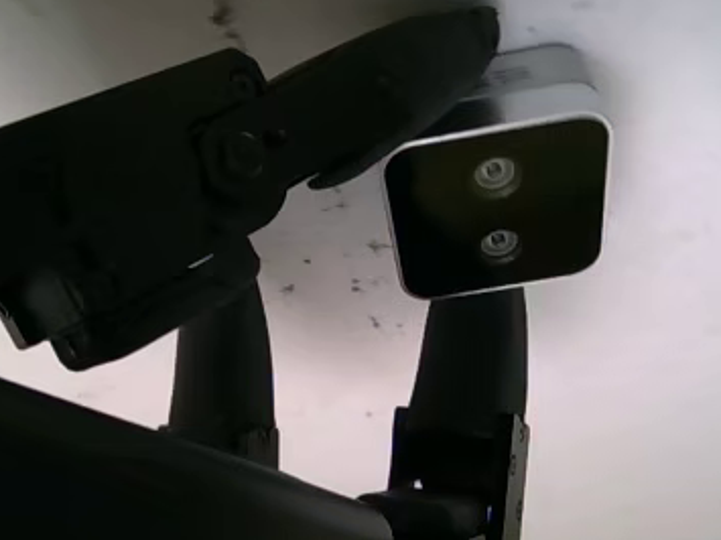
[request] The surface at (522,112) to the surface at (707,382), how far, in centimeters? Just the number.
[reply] 22.3
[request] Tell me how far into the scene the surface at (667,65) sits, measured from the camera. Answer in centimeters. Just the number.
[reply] 16.1
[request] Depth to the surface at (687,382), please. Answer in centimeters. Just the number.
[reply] 31.0
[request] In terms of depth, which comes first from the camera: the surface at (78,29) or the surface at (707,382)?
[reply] surface at (78,29)
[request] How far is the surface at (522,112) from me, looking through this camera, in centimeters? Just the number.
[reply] 12.9
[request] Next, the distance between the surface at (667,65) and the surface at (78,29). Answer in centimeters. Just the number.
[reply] 11.2
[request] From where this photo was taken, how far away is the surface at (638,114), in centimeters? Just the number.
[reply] 17.2
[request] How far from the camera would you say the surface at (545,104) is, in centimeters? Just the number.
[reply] 13.0
